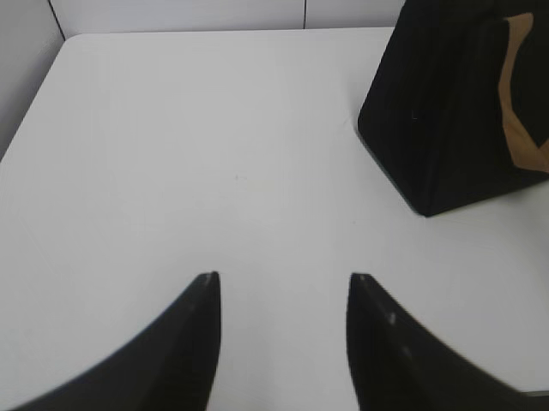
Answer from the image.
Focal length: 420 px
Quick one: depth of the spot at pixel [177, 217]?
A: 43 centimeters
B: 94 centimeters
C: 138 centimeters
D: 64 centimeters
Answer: A
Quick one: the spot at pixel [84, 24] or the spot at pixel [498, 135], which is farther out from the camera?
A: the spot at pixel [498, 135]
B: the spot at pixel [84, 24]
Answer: B
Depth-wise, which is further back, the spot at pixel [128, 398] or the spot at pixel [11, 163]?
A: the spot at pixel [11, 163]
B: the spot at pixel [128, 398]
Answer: A
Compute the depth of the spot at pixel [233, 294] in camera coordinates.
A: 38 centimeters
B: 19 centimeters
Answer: A
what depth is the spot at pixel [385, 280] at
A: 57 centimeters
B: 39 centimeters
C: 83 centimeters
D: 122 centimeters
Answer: B
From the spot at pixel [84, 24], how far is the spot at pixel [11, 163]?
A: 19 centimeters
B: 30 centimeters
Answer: B
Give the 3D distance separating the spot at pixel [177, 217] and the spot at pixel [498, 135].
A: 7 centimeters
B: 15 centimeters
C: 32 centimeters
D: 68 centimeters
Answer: C
